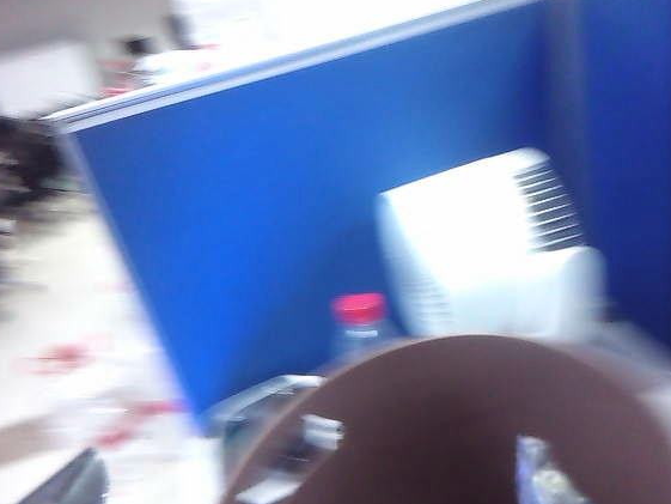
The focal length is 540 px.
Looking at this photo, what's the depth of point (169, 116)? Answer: Roughly 61.9 centimeters
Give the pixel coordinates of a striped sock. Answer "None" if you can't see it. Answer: None
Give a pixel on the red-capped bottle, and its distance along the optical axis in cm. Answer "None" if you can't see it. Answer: (360, 322), 54.4 centimeters
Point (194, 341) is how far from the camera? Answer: Roughly 73.1 centimeters
